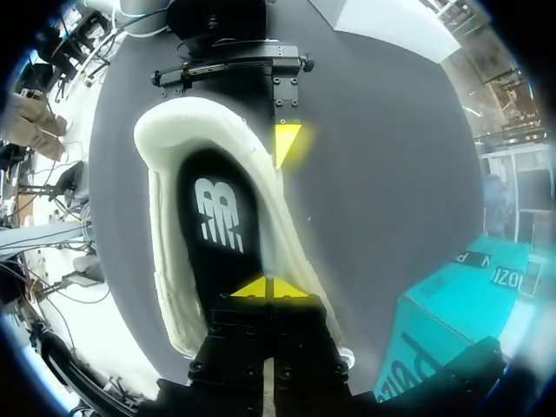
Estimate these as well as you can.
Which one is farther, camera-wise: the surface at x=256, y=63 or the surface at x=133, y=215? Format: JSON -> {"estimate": "surface at x=133, y=215"}
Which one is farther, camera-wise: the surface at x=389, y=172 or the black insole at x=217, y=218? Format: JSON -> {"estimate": "surface at x=389, y=172"}
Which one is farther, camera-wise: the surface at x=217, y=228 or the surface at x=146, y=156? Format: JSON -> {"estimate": "surface at x=217, y=228"}
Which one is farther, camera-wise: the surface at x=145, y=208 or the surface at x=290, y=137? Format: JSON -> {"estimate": "surface at x=145, y=208"}
